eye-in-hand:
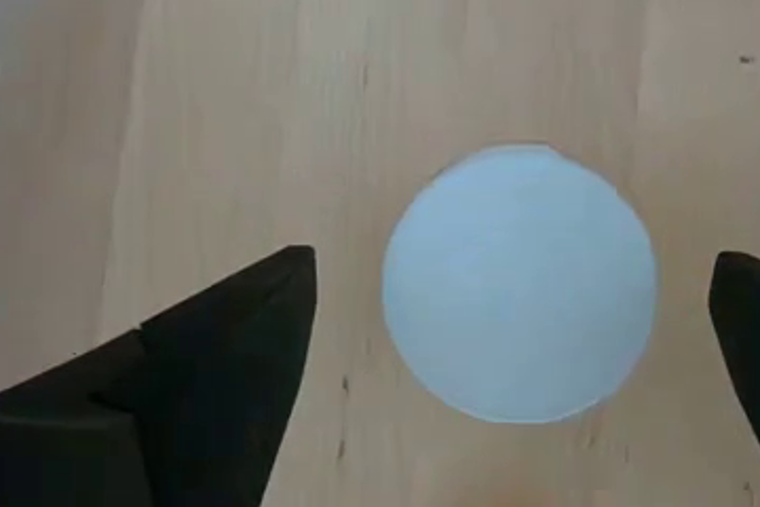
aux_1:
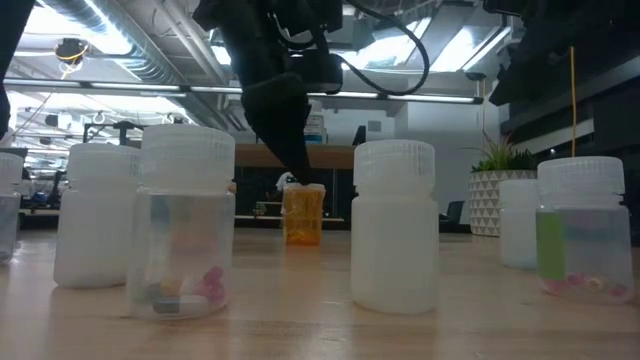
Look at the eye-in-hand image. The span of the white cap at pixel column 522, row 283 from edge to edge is 4 centimeters.
